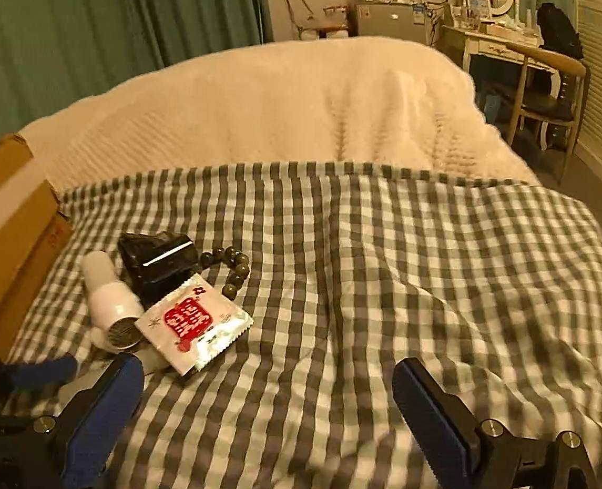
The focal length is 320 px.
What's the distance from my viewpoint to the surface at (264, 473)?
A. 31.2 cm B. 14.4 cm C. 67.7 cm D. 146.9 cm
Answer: B.
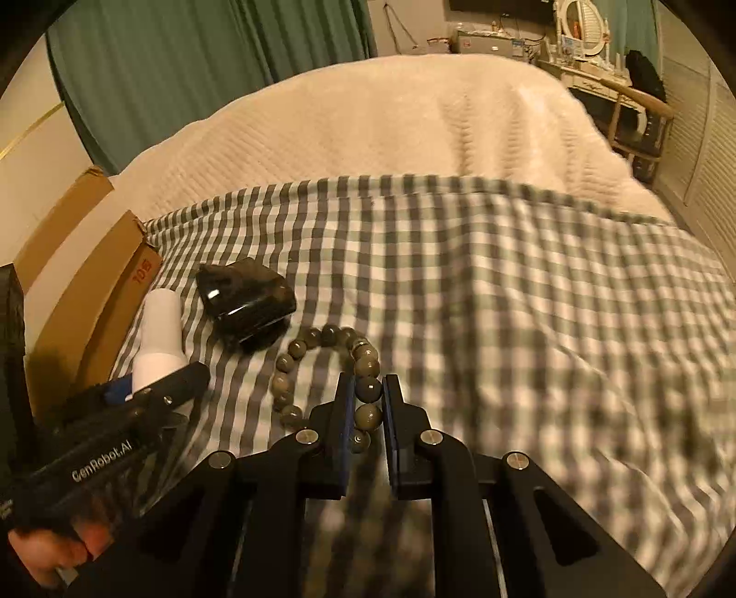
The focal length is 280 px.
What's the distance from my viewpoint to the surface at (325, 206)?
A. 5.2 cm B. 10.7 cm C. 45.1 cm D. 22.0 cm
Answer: D.
